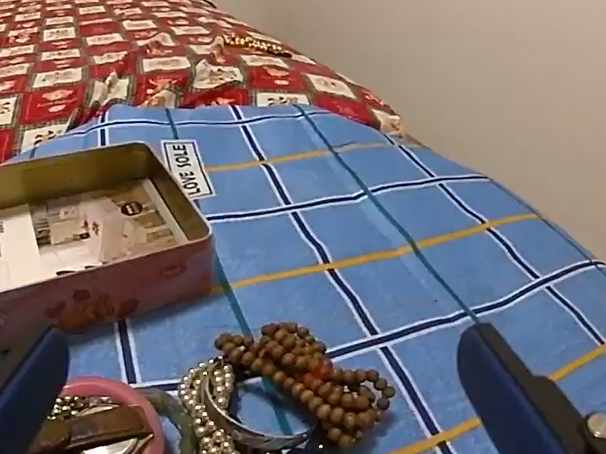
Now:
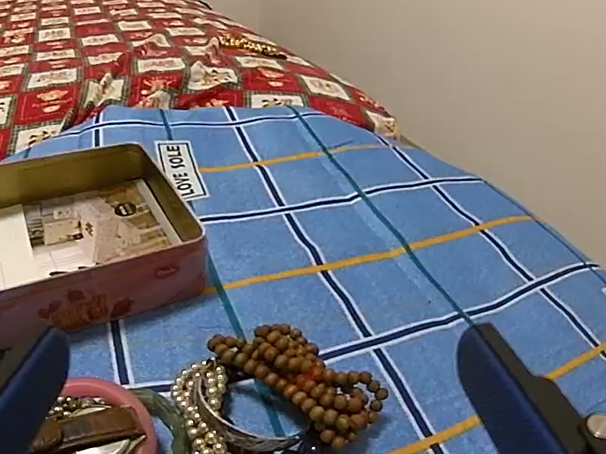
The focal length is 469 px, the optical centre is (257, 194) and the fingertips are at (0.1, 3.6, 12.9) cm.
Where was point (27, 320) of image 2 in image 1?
[32, 320]
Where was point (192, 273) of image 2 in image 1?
[199, 272]
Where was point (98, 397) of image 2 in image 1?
[105, 396]
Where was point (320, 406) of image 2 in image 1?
[328, 404]
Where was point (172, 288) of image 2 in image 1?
[179, 288]
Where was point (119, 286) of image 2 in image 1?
[125, 285]
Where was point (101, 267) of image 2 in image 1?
[108, 266]
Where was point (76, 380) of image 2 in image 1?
[82, 379]
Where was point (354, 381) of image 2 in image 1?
[361, 379]
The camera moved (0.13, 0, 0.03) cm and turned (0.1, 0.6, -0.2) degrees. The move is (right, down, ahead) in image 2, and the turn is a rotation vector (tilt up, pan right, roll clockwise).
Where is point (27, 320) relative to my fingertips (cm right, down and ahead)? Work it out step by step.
In image 1: (32, 320)
Lens distortion: too large to triangulate
Estimated depth ≈ 24.7 cm
Right of the camera ≈ -13.7 cm
Down from the camera ≈ 7.5 cm
Offset = (right, down, depth) − fingertips = (-13.7, 7.5, 24.7) − (0.1, 3.6, 12.9) = (-13.8, 3.9, 11.8) cm
Would the fingertips close on that exact spot? no
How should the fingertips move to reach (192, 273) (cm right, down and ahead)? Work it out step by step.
In image 1: (199, 272)
Lens distortion: small
With the camera's turn undone = (199, 272) rotated by (-0.1, -0.6, 0.2) degrees = (194, 273)
Shift in x = 194 − 192 = 2 px, too small to triangulate
Estimated depth ≈ 30.2 cm
Right of the camera ≈ -4.3 cm
Down from the camera ≈ 5.2 cm
Offset = (right, down, depth) − fingertips = (-4.3, 5.2, 30.2) − (0.1, 3.6, 12.9) = (-4.4, 1.6, 17.3) cm
Would the fingertips close on that exact spot? no
